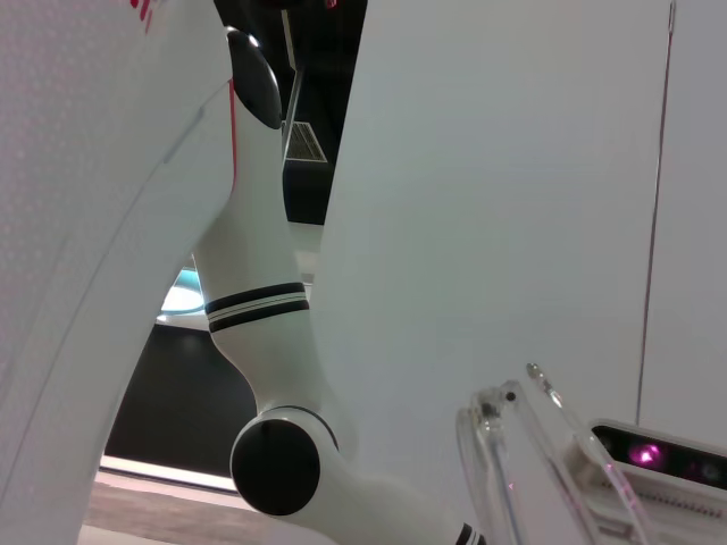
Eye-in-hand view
Q: depth of the surface at (557, 160)
A: 88.2 cm
Q: Along the viewing direction, how far away is the surface at (635, 335)?
A: 77.8 cm
Q: What's the range from the camera to the surface at (311, 214)?
A: 387.9 cm
Q: How far is the surface at (311, 214) located from the surface at (163, 441)?
A: 234.1 cm
